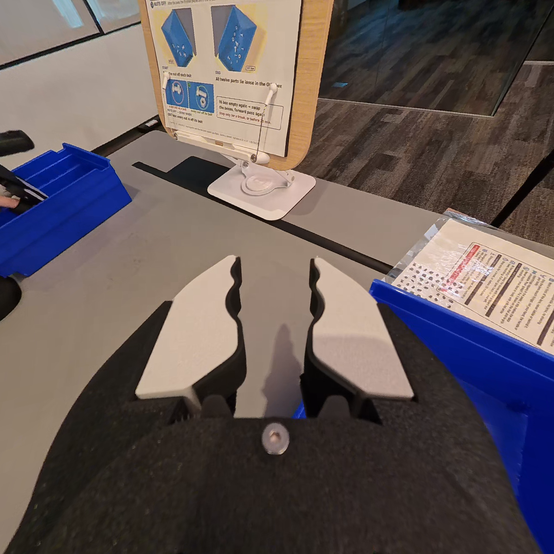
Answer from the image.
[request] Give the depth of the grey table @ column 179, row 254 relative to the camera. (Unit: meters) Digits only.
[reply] 0.458
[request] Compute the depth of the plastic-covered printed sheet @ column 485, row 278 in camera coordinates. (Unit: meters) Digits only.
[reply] 0.348
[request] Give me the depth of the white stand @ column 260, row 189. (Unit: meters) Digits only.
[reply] 0.526
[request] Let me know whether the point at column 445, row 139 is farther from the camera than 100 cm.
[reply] Yes
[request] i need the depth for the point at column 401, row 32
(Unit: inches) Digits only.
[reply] 140.1
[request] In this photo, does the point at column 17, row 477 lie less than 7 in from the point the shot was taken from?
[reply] No
